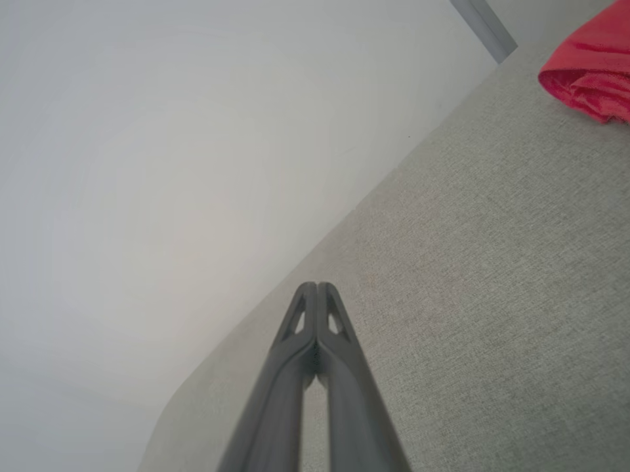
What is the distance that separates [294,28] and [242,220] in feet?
0.904

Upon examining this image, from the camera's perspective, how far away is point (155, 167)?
455 mm

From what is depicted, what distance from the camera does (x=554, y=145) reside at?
0.218 metres

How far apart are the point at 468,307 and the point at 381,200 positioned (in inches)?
7.68

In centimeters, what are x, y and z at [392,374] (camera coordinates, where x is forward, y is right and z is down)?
(21.8, 5.2, 9.4)

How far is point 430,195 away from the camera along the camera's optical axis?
30.0 cm

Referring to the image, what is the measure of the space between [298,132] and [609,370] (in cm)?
41.6

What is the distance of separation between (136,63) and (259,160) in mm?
195

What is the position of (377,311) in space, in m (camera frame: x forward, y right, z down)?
(0.266, 0.051, 0.062)

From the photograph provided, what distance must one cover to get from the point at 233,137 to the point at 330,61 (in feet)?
0.547

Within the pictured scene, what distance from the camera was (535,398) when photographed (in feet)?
0.488

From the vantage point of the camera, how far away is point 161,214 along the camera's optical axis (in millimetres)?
485

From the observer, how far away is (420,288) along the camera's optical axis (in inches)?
9.46

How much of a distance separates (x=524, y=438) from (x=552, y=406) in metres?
0.020

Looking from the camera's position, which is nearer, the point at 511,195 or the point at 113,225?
the point at 511,195

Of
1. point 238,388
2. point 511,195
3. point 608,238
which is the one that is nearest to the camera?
point 608,238

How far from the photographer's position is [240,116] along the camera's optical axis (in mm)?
444

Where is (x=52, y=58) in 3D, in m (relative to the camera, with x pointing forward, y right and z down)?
(0.379, -0.323, -0.219)

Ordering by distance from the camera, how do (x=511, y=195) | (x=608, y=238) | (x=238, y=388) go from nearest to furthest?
1. (x=608, y=238)
2. (x=511, y=195)
3. (x=238, y=388)

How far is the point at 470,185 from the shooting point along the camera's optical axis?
26.2 centimetres

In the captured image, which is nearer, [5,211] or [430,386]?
[430,386]

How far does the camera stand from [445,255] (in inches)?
9.42

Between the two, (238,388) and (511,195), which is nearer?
(511,195)
